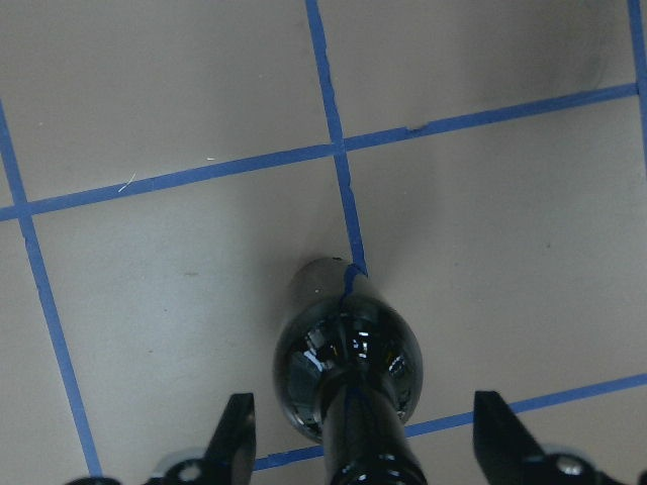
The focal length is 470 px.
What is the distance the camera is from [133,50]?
33.9cm

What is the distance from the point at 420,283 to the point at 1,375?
1.103 ft

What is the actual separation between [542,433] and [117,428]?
35.1 cm

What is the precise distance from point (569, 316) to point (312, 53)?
0.293 metres

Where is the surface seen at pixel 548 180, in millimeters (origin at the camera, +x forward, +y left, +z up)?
(368, -174, 48)

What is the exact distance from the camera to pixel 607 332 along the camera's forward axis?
0.387 meters

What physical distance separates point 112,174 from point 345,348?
0.244 m

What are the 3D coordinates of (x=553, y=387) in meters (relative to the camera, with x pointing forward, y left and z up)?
(0.391, -0.189, -0.122)

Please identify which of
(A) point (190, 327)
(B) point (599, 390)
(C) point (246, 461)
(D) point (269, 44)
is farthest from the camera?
(B) point (599, 390)

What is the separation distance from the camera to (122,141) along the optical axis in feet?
1.136

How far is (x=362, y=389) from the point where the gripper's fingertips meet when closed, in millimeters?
16

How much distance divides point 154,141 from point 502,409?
30.3cm

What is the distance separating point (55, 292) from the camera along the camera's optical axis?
35.7 centimetres

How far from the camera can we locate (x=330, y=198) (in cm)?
36.0

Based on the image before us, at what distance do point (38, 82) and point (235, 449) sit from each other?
33.3 cm

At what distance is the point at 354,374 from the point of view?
0.188m

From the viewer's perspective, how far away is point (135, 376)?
36.9cm

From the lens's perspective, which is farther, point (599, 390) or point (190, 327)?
point (599, 390)

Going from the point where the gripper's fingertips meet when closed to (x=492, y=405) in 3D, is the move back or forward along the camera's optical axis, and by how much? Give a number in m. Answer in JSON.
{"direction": "back", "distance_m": 0.020}

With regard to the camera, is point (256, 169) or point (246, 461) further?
point (256, 169)

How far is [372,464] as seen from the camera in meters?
0.129

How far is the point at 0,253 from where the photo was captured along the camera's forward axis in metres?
0.351

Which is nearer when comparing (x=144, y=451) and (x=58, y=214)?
(x=58, y=214)

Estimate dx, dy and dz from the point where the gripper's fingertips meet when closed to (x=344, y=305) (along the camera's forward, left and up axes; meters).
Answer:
(0.056, 0.004, 0.029)

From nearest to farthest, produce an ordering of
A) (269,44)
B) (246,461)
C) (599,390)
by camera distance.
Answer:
1. (246,461)
2. (269,44)
3. (599,390)

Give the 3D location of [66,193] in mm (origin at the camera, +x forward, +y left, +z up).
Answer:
(349, 195, 36)

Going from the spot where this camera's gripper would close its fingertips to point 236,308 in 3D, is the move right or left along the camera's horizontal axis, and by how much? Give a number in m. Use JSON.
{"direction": "left", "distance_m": 0.084}
